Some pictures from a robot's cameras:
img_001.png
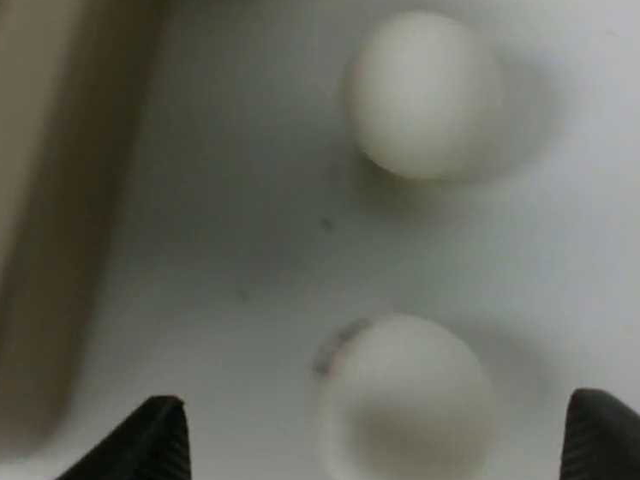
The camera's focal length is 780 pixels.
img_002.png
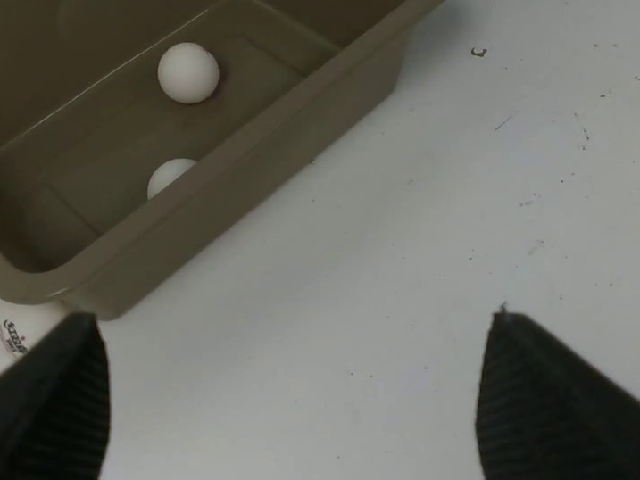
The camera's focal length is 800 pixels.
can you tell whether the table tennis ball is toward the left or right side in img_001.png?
right

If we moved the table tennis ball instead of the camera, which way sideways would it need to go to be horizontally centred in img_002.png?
right

